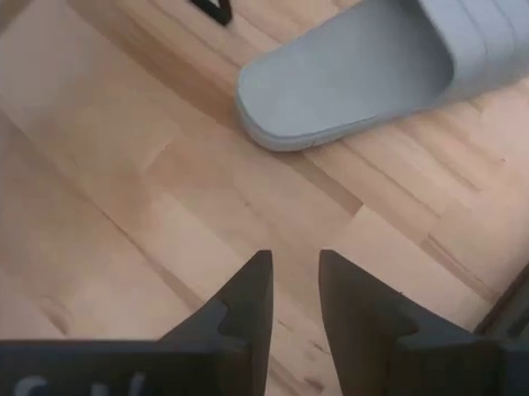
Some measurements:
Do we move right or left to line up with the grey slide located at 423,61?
Right
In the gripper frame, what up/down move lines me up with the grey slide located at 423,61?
Up 60 mm
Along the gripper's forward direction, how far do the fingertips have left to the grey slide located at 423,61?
~171 mm
